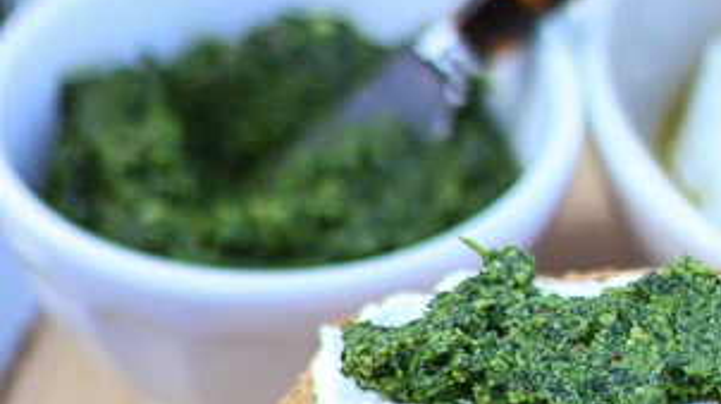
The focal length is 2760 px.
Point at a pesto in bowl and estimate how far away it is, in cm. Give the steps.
Position in the image: (249, 158)
Edges: (53, 149), (516, 168)
Apparent size = √((516 − 53)² + (168 − 149)²) = 463 px
Real size ≈ 8.2 cm
Depth = focal length × real size / apparent size = 2760 × 8.2 / 463 = 48.9 cm
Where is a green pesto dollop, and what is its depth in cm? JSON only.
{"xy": [590, 352], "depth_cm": 40.9}
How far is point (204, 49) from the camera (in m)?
0.509
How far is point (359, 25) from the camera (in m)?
0.524
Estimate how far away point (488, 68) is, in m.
0.508
